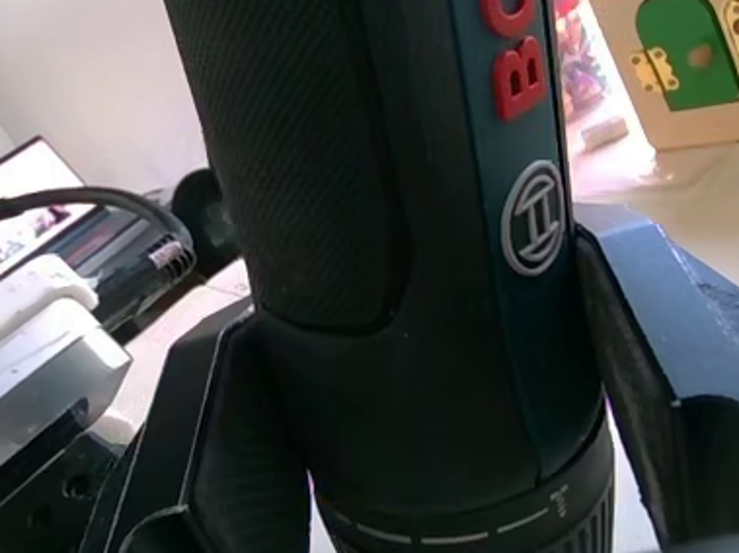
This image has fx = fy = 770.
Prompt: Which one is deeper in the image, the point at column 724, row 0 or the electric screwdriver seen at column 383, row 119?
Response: the point at column 724, row 0

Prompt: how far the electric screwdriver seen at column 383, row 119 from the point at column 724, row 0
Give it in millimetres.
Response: 330 mm

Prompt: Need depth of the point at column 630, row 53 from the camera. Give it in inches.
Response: 14.8 in

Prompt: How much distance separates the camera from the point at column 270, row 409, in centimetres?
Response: 8.1 cm

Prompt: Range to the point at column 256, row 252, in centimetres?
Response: 7.2 cm

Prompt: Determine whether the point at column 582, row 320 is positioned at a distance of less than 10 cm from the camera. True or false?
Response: true

